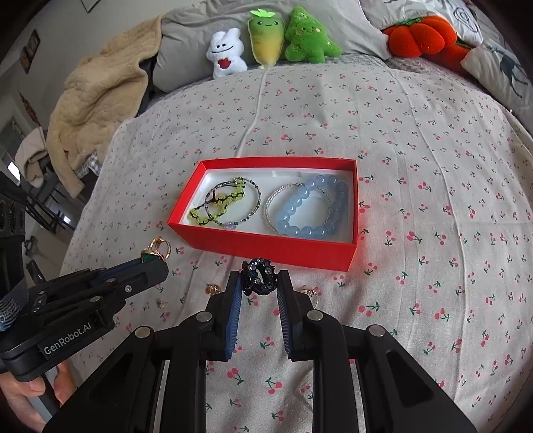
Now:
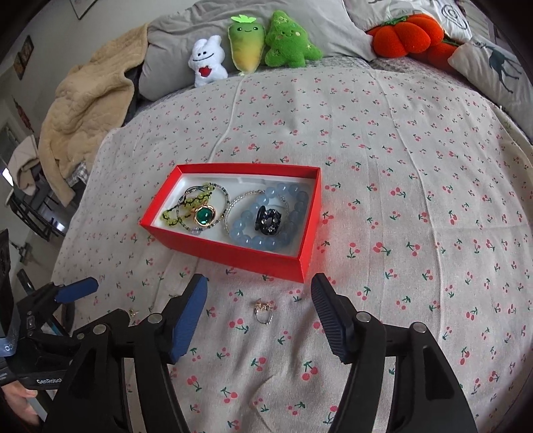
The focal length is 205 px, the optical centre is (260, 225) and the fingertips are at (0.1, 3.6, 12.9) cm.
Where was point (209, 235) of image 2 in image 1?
[249, 228]
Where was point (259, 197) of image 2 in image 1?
[300, 189]
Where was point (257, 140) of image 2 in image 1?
[288, 131]
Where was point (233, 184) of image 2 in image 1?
[267, 178]
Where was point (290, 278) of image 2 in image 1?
[339, 263]
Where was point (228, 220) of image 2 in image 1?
[269, 213]
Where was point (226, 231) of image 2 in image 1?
[269, 224]
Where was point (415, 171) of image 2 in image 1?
[438, 167]
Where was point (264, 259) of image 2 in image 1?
[315, 247]
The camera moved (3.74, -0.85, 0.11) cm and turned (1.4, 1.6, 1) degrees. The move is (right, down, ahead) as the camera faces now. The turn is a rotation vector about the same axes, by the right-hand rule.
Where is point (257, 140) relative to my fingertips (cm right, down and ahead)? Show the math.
Match in image 1: (288, 131)
Lens distortion: too large to triangulate
Depth ≈ 28.8 cm
Right of the camera ≈ -0.6 cm
Down from the camera ≈ -12.7 cm
From the fingertips = (right, down, depth) − fingertips = (-0.6, -12.7, 28.8) − (0.1, 3.6, 12.9) = (-0.7, -16.3, 15.9) cm
Between the fingers? no
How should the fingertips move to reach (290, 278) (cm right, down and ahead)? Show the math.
Match in image 1: (339, 263)
Lens distortion: too large to triangulate
Depth ≈ 17.5 cm
Right of the camera ≈ 2.6 cm
Down from the camera ≈ 4.7 cm
From the fingertips = (right, down, depth) − fingertips = (2.6, 4.7, 17.5) − (0.1, 3.6, 12.9) = (2.5, 1.1, 4.6) cm
Between the fingers? no
